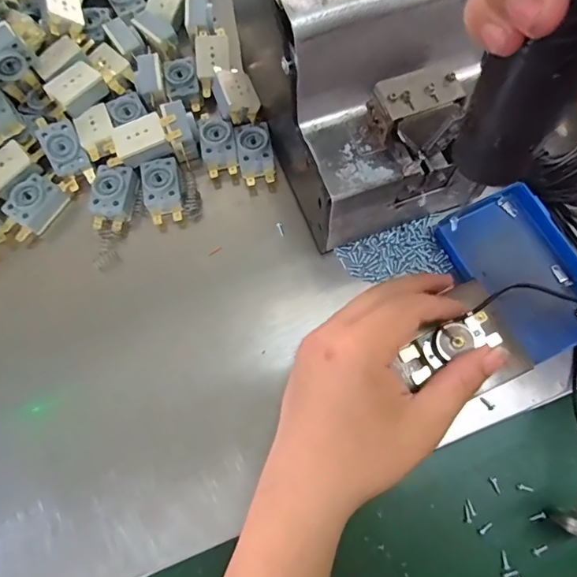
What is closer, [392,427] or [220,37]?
[392,427]

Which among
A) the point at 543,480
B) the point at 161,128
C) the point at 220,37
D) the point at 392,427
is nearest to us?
the point at 392,427

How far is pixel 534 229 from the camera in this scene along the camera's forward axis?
0.321 metres

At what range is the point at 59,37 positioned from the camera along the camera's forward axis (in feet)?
1.158

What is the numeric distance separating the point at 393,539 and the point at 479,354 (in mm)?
137

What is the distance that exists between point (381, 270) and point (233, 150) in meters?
0.142

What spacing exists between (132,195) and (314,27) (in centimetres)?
18.6

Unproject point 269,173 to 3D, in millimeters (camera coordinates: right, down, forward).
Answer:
(-15, -88, 340)

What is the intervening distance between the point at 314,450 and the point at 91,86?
1.024ft

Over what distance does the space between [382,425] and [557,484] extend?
15.7 centimetres

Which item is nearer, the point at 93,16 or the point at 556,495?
the point at 556,495

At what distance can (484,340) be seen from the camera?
26.5 cm

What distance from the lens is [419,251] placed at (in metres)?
0.320

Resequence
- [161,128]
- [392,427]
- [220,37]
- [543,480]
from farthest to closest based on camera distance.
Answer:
[220,37], [161,128], [543,480], [392,427]

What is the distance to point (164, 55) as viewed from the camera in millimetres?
370

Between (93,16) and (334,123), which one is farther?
(93,16)

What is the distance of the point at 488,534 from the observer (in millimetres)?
285

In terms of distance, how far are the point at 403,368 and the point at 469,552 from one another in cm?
12.5

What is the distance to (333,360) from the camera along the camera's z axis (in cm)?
22.8

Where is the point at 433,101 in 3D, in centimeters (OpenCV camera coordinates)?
(7.7, -9.9, 23.7)

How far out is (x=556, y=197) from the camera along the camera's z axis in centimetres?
31.9

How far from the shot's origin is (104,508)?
0.276 metres

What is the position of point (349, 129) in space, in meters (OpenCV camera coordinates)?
(0.036, -0.093, 0.263)
